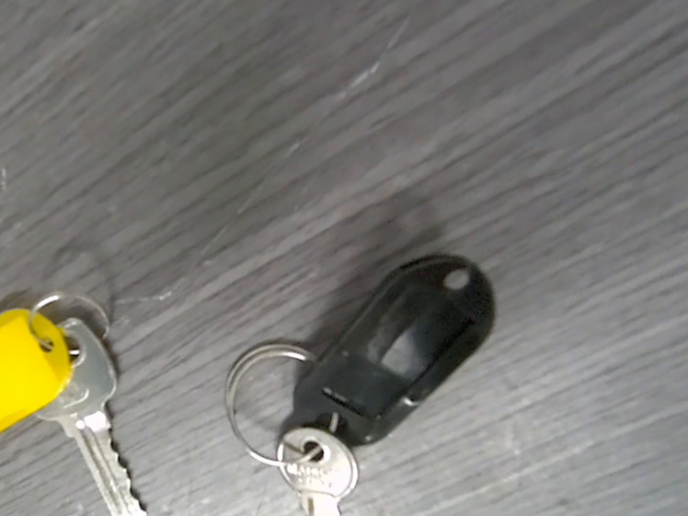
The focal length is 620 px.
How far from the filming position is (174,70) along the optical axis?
4.95 inches

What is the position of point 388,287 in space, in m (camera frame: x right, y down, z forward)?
(0.007, 0.005, 0.116)

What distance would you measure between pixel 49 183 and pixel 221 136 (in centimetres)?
3.9

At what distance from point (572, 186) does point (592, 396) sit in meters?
0.041

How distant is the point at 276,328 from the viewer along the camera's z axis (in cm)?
13.6

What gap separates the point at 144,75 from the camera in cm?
12.6

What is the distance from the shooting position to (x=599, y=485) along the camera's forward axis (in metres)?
0.144

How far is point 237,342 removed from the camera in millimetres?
136

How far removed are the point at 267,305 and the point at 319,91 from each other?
0.042 metres

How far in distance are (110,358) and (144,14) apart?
2.71 inches

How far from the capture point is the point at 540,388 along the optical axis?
0.140 m

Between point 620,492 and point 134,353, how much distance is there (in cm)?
10.9

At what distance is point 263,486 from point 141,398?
0.115 feet

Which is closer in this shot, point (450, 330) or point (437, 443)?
point (450, 330)

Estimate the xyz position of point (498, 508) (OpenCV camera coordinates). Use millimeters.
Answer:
(33, 53, 144)

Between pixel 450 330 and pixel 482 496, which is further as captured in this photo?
pixel 482 496

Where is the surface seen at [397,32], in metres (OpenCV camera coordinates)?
(0.008, -0.038, 0.127)

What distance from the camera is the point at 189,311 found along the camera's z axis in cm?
13.4

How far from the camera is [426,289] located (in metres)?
0.117

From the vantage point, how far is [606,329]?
0.138 metres
